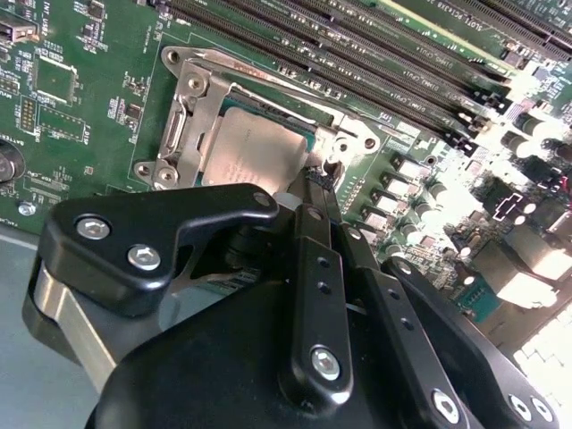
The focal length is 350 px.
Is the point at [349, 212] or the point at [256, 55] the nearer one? the point at [256, 55]
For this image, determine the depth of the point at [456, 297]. 216 mm
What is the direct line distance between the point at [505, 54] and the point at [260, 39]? 102 mm
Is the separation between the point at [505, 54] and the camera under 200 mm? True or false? true
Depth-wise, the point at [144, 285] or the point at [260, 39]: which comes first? the point at [144, 285]
